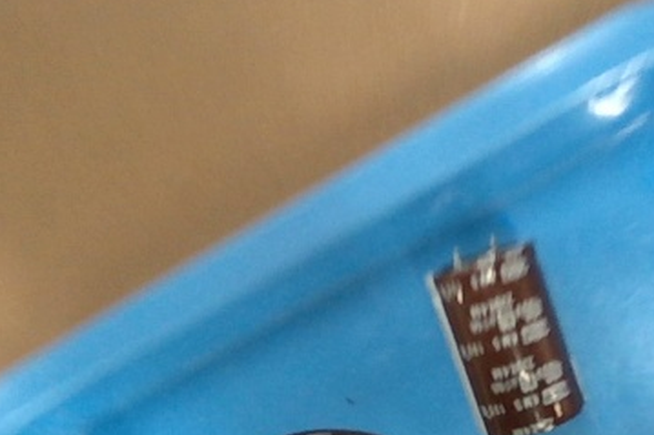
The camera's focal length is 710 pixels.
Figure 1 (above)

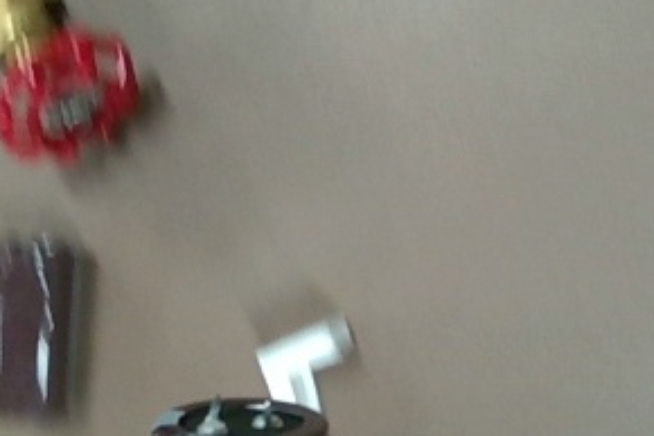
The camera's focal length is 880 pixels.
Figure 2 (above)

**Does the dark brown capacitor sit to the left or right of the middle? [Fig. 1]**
right

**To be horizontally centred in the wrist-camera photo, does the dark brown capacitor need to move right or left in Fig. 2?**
right

